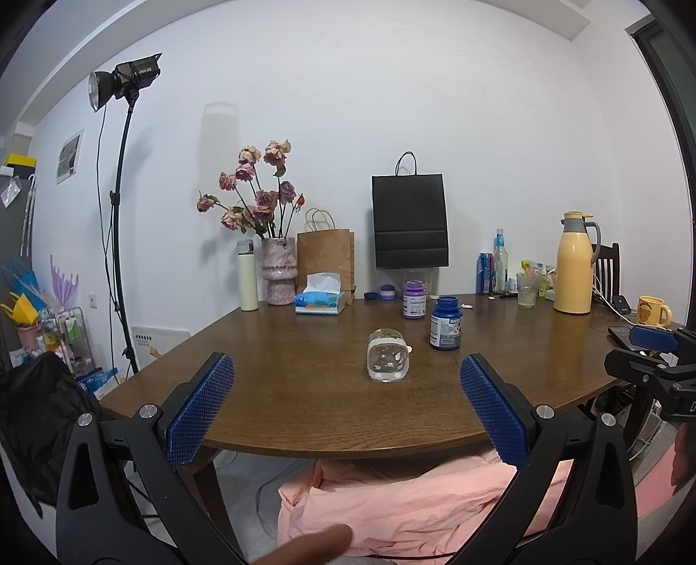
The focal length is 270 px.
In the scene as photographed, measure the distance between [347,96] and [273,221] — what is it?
0.61 m

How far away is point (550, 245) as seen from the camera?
0.99 meters

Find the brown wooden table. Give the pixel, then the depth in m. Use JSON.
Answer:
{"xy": [305, 391], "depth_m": 0.356}

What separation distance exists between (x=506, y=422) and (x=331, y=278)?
770 millimetres

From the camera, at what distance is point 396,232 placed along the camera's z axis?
87.7 cm

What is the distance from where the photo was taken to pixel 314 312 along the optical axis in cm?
78.4

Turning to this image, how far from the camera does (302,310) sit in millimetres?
791

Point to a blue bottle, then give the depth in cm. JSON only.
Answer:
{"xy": [445, 324], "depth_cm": 47.1}

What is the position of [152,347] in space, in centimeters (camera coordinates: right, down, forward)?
(-97.0, 35.2, 106.1)

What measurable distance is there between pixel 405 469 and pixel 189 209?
1.17 meters

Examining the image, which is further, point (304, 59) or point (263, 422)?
point (304, 59)

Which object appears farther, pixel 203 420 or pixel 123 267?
pixel 123 267

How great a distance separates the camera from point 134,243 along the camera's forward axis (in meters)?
1.01

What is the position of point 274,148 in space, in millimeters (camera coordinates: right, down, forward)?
(-198, -359, 671)

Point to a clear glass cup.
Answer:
(388, 357)

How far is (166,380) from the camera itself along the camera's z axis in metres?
0.35

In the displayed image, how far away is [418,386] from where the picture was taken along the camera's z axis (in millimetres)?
358

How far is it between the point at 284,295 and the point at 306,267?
0.426 feet

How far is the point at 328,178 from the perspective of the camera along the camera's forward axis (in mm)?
975

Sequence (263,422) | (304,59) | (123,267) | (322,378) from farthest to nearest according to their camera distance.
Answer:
(123,267) → (304,59) → (322,378) → (263,422)
